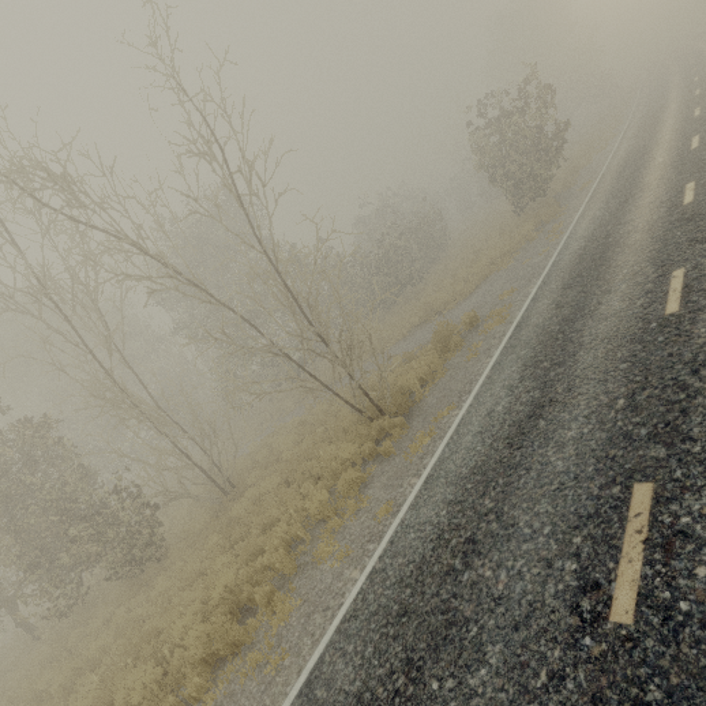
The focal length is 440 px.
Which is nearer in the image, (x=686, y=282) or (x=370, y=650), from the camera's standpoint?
(x=370, y=650)

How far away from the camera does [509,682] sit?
3.41 meters

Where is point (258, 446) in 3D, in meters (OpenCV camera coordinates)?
(-4.27, 4.28, 19.45)

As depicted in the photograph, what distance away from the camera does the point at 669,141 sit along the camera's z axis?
1594 centimetres

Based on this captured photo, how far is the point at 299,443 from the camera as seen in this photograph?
15.3m

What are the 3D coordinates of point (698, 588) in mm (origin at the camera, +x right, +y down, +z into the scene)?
(2586, 1765, 3128)

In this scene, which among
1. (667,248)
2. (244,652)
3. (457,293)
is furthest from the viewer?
(457,293)

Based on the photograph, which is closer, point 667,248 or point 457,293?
point 667,248

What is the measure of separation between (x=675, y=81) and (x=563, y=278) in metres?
27.6

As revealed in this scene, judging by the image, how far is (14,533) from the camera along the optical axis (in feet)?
44.4

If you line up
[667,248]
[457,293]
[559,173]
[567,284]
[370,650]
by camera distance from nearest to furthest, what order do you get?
1. [370,650]
2. [667,248]
3. [567,284]
4. [457,293]
5. [559,173]

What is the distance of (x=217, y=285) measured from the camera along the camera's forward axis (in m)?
24.5

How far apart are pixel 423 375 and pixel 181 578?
26.5 ft

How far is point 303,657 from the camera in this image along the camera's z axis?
18.5 ft

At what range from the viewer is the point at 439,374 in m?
11.8

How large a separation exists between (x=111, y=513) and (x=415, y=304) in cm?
1597

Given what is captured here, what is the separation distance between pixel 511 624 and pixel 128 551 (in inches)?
525

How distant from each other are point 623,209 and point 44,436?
1903cm

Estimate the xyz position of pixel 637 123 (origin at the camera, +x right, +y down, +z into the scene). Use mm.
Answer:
(15613, -12485, 24889)

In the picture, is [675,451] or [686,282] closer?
[675,451]

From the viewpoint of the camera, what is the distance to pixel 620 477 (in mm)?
4481

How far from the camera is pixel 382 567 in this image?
597 cm
